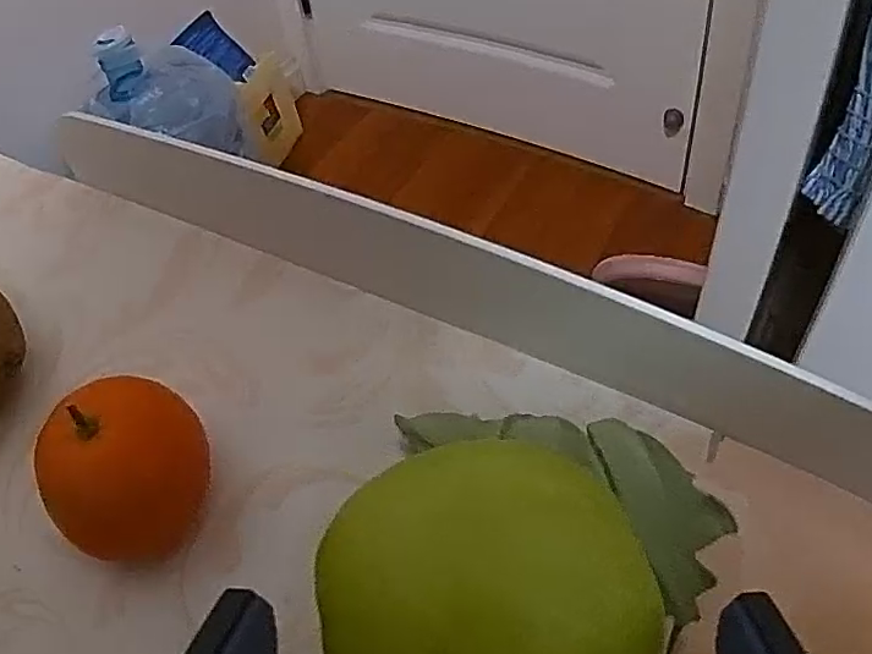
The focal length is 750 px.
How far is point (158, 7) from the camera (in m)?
1.015
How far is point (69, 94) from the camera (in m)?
0.949
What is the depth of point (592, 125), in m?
1.185
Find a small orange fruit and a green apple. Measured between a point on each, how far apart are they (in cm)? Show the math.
Small orange fruit: at (124, 451), depth ≈ 13.0 cm
Green apple: at (491, 611), depth ≈ 9.2 cm
Difference across the image ≈ 7.1 cm
Depth difference = 13.0 − 9.2 = 3.8 cm
Straight-line distance = √(difference across the image² + depth difference²) = √(7.1² + 3.8²) = 8.1 cm
